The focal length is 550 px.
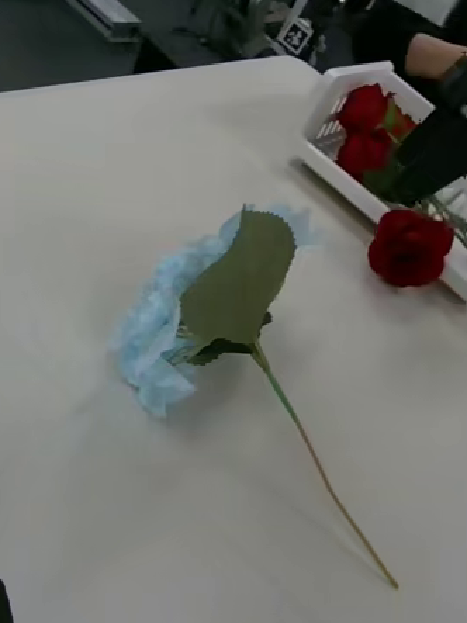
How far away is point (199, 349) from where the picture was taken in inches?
15.33

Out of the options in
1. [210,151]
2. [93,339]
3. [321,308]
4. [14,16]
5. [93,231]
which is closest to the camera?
[93,339]

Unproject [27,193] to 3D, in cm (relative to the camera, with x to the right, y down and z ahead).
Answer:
(-17.1, -9.9, 46.9)

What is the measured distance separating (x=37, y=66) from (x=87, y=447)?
2.089m

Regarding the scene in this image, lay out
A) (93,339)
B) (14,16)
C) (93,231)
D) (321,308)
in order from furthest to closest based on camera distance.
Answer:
(14,16) → (321,308) → (93,231) → (93,339)

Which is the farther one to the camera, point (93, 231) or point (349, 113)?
point (349, 113)

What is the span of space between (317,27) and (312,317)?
1743 millimetres

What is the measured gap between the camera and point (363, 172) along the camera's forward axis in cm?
74.3

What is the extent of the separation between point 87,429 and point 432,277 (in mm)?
437

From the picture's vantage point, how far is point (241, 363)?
45.4 centimetres

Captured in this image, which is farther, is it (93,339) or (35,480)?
(93,339)

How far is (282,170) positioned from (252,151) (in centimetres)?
4.6

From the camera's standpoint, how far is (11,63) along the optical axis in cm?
201.4

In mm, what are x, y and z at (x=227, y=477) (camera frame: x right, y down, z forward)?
(-4, 114, 375)

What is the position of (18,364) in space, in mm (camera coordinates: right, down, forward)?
(-138, 35, 361)

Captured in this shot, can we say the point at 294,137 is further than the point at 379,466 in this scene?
Yes

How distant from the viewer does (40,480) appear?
0.318m

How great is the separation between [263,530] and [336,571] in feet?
0.192

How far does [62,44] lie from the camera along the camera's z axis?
2.268m

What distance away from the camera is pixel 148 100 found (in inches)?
26.47

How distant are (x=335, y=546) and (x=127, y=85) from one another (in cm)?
56.5

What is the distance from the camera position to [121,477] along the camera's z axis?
1.119 feet

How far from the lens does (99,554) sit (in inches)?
11.99
